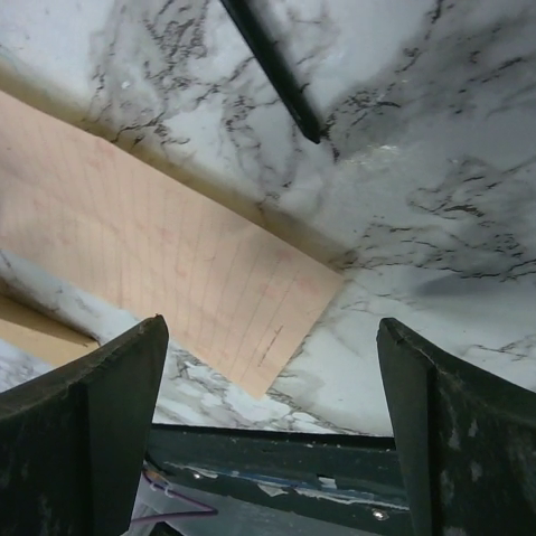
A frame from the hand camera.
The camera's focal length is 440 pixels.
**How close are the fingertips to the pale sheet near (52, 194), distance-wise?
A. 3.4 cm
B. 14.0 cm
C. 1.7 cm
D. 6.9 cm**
B.

